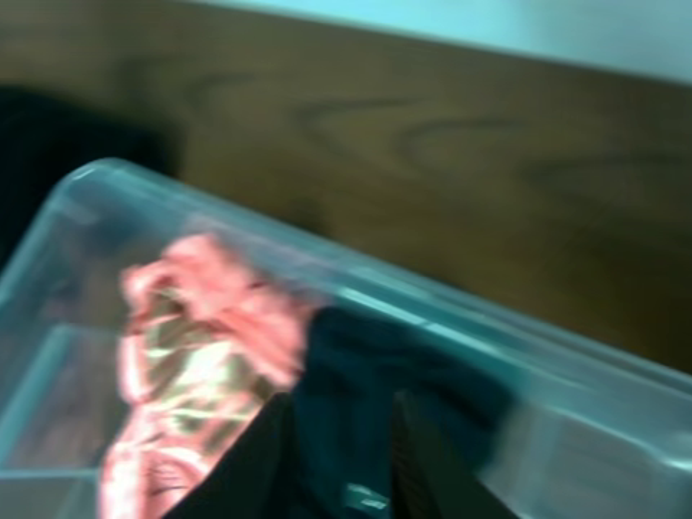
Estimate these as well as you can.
> Guess how far the surface at 133,323 is from the lens. Report lengths in mm. Roughly is fine. Digits only.
277
> Guess how far the surface at 52,289 is from the lens. Report lengths in mm. Roughly is fine. Digits only.
251
> Guess how far the surface at 121,253 is from the lens. Report lengths in mm. Roughly is fine. Digits only.
286
> Guess how far the surface at 485,479 is from the lens. Report lengths in mm. Roughly is fine. Digits only.
294
> Guess how far the surface at 193,240 is from the lens. Report lengths in mm. Roughly is fine. Digits only.
276
> Guess how far the surface at 588,336 is from the lens. Report lengths in mm. Roughly is fine. Digits only.
312
> Quick one: depth of the surface at 632,451 in mm? Roughly is fine. Digits only.
287
